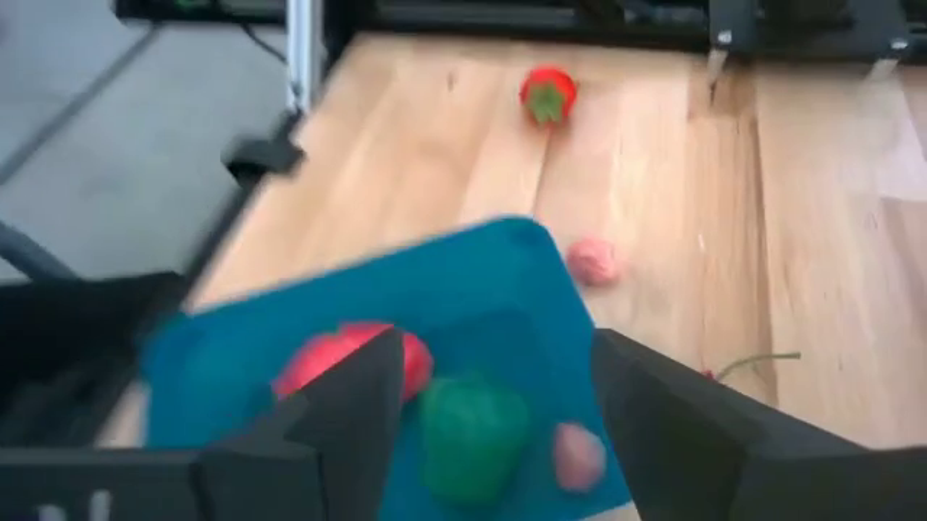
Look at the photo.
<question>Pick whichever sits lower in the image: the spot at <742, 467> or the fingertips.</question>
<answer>the spot at <742, 467></answer>
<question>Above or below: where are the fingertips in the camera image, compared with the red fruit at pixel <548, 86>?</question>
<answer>below</answer>
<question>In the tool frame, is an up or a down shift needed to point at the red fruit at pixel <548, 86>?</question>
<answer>up</answer>
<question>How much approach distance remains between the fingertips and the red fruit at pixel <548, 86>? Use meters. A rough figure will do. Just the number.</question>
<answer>0.25</answer>
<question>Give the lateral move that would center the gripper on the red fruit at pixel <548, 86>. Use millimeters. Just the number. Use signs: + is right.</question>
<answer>+48</answer>
